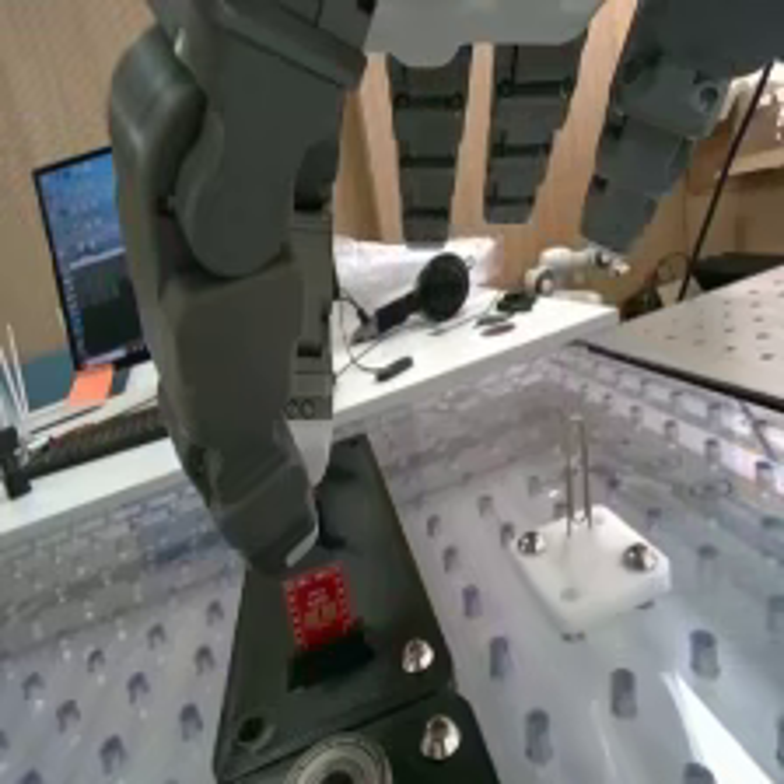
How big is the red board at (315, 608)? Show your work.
True size ≈ 1.7 cm
Edges: (292, 615), (346, 600)
Size in pixels = √((346 - 292)² + (615 - 600)²) = 56 px
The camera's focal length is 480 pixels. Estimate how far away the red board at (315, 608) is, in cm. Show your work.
Depth = focal length × true size / size in pixels = 480 × 1.7 / 56 = 14.6 cm
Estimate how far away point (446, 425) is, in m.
0.315
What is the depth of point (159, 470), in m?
0.633
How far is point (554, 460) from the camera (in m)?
0.239
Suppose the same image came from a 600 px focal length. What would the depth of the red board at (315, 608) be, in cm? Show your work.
Depth = focal length × true size / size in pixels = 600 × 1.7 / 56 = 18.2 cm
